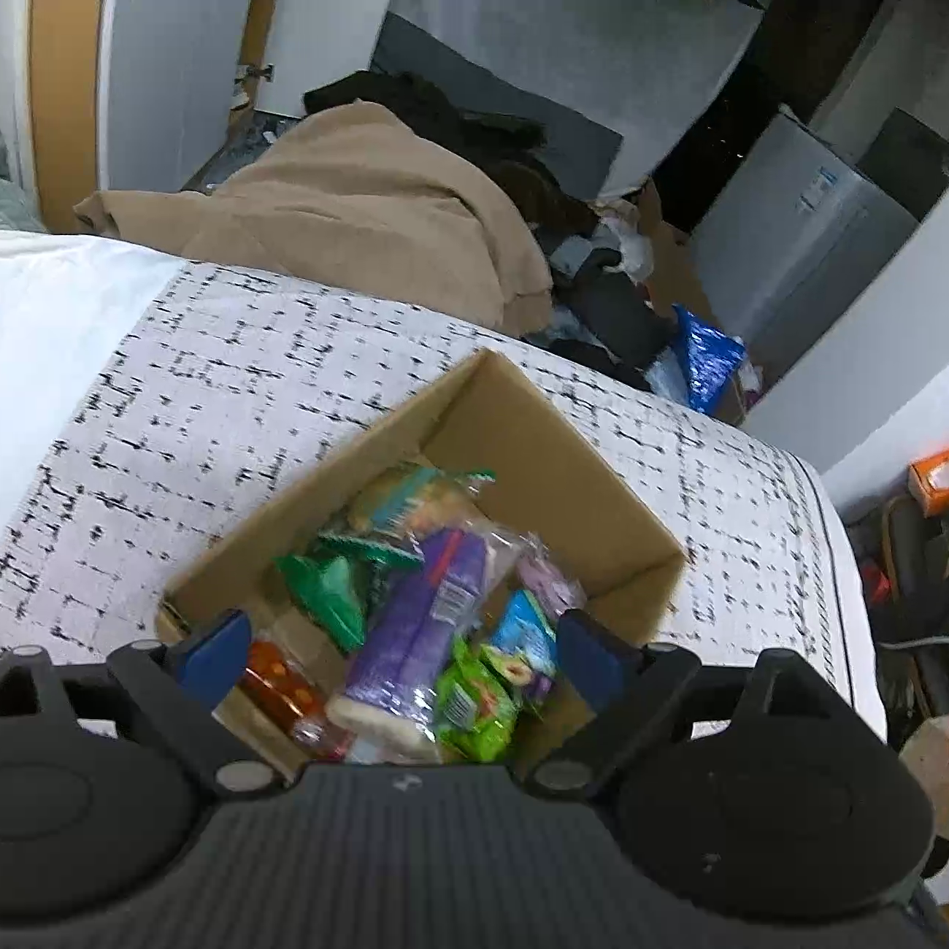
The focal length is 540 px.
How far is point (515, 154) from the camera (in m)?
1.285
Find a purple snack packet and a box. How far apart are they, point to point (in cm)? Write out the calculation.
Purple snack packet: at (404, 654), depth ~ 21.9 cm
Box: at (481, 417), depth ~ 29.4 cm
Difference across the image ~ 11.6 cm
Depth difference = 29.4 - 21.9 = 7.5 cm
Distance = sqrt(difference across the image**2 + depth difference**2) = sqrt(11.6**2 + 7.5**2) = 13.8 cm
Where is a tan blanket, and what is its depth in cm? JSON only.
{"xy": [351, 202], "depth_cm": 56.1}
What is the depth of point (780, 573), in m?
0.393
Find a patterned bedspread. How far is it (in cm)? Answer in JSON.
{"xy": [246, 374], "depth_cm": 34.2}
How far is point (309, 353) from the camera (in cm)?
36.4
